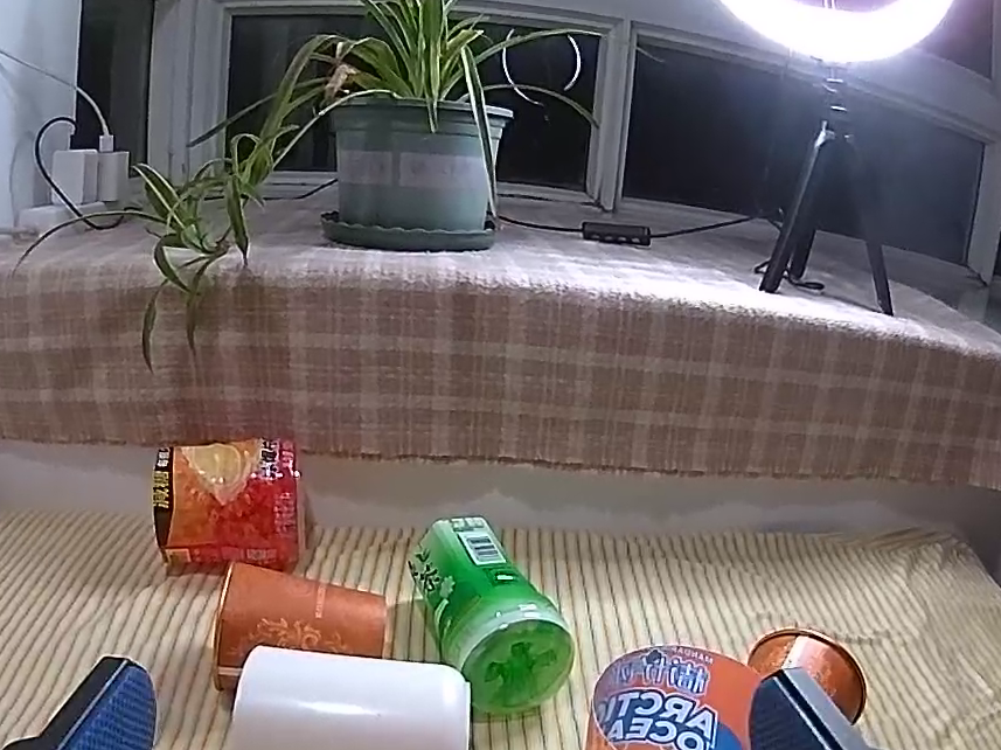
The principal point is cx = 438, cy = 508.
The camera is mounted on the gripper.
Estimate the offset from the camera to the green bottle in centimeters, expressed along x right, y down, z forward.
(2.9, 8.4, 34.8)
